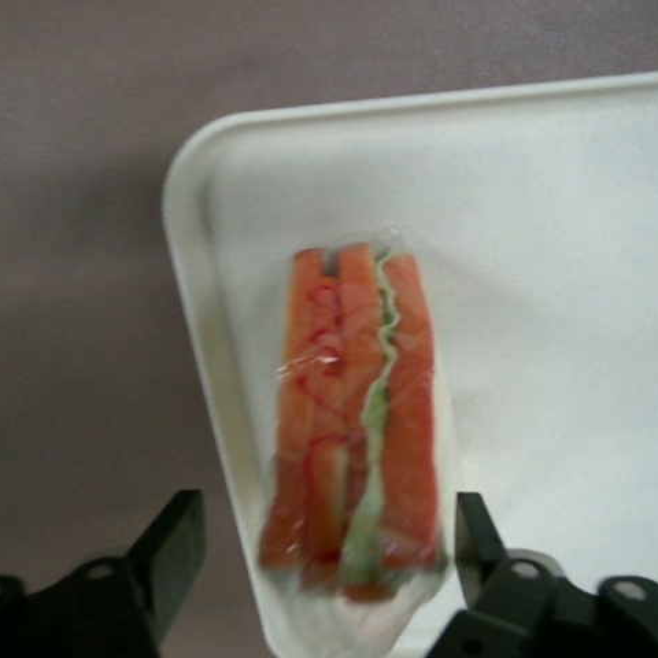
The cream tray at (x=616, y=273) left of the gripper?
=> No.
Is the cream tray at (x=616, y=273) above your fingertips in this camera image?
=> Yes.
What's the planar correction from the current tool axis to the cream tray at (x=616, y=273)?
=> 0.105m right, then 0.069m up.
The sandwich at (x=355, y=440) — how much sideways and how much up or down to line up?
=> 0.008m right, then 0.029m up.
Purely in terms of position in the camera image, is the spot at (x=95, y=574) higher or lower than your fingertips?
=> Lower.
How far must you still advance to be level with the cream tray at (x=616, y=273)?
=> Around 0.048m.
